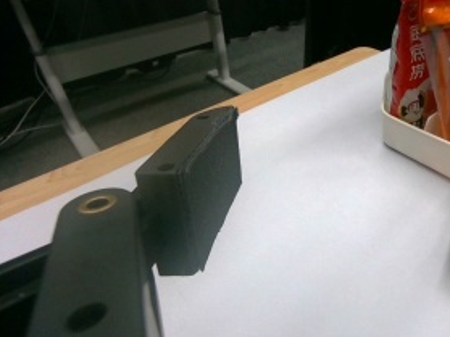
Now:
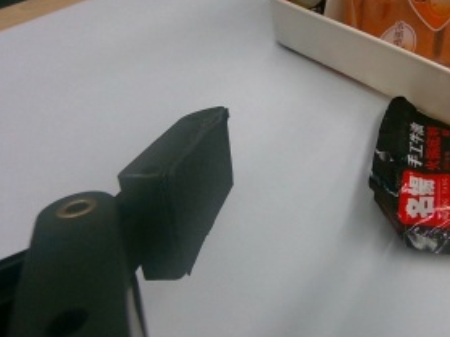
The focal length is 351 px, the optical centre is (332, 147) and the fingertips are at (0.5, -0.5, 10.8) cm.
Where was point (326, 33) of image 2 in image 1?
[422, 140]
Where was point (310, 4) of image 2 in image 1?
[412, 119]
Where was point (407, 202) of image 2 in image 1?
out of view
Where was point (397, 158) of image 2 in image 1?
out of view
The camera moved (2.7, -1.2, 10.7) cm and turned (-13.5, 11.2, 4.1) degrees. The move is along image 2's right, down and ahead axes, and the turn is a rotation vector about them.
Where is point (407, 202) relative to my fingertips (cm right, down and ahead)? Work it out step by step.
Match in image 1: out of view, so can't triangulate
Depth ≈ 21.2 cm
Right of the camera = (x − centre x) × depth / focal length = (407 − 332) × 21.2 / 351 = 4.5 cm
Down from the camera = (y − centre y) × depth / focal length = (202 − 147) × 21.2 / 351 = 3.3 cm
Offset = (right, down, depth) − fingertips = (4.5, 3.3, 21.2) − (0.5, -0.5, 10.8) = (4.0, 3.8, 10.4) cm
Between the fingers? no
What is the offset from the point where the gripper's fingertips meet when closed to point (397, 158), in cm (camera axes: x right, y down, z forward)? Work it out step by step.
Match in image 1: out of view, so can't triangulate
Depth ≈ 23.3 cm
Right of the camera = (x − centre x) × depth / focal length = (397 − 332) × 23.3 / 351 = 4.3 cm
Down from the camera = (y − centre y) × depth / focal length = (158 − 147) × 23.3 / 351 = 0.7 cm
Offset = (right, down, depth) − fingertips = (4.3, 0.7, 23.3) − (0.5, -0.5, 10.8) = (3.8, 1.2, 12.5) cm
Between the fingers? no
